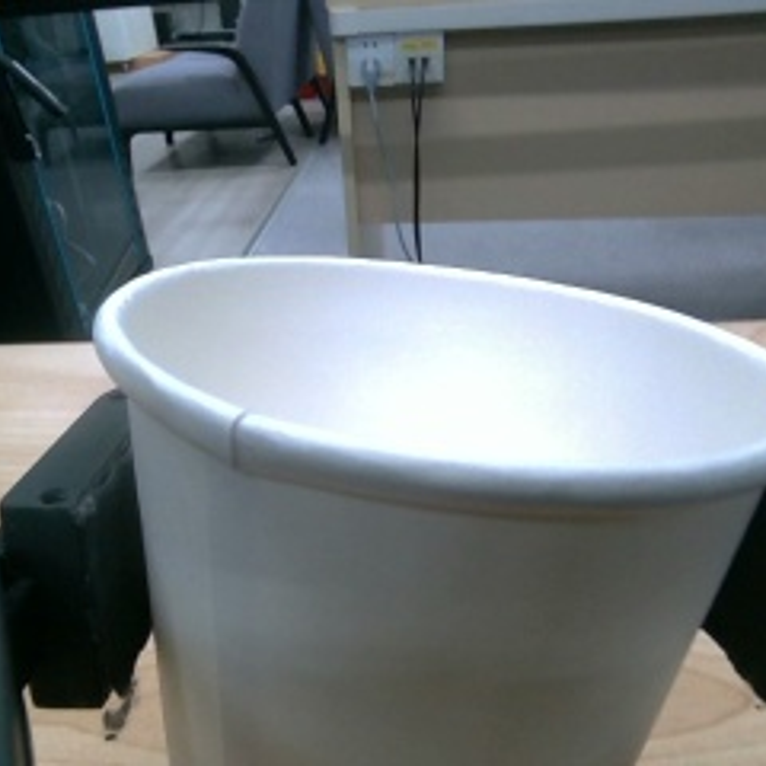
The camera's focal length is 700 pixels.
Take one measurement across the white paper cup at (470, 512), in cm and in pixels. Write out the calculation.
Physical size ≈ 5.4 cm
Edges: (145, 512), (748, 512)
Apparent size = 748 - 145 = 603 px
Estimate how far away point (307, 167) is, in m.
3.020
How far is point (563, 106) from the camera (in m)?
1.250
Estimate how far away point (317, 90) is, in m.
3.530
